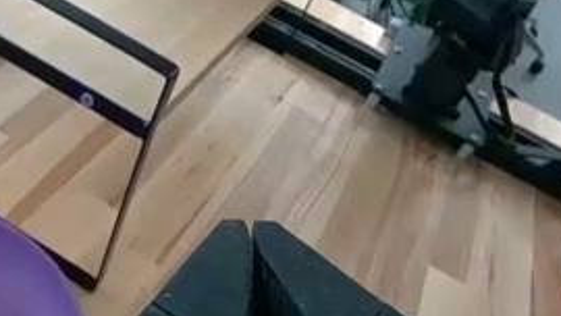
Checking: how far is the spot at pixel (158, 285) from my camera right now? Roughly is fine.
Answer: Roughly 44 cm from the viewpoint.
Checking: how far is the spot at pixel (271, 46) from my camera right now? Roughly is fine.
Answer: Roughly 74 cm from the viewpoint.
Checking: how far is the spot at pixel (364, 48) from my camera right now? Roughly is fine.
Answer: Roughly 78 cm from the viewpoint.
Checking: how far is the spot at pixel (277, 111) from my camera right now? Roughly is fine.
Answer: Roughly 65 cm from the viewpoint.
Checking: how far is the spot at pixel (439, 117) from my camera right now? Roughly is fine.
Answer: Roughly 73 cm from the viewpoint.
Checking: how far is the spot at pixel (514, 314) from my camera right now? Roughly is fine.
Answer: Roughly 57 cm from the viewpoint.
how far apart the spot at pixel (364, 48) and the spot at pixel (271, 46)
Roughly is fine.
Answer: Estimated: 11 cm.
